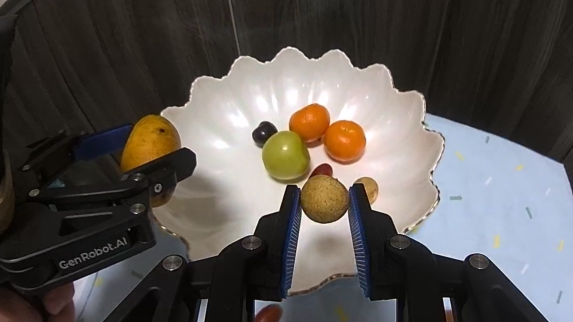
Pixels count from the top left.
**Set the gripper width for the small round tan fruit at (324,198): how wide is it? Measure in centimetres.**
Around 2 centimetres, I'd say.

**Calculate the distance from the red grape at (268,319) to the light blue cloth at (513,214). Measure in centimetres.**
Roughly 27 centimetres.

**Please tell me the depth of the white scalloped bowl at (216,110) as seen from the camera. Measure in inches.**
Approximately 12 inches.

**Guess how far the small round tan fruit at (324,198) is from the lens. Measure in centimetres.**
That's 11 centimetres.

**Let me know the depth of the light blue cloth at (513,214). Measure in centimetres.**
23 centimetres.

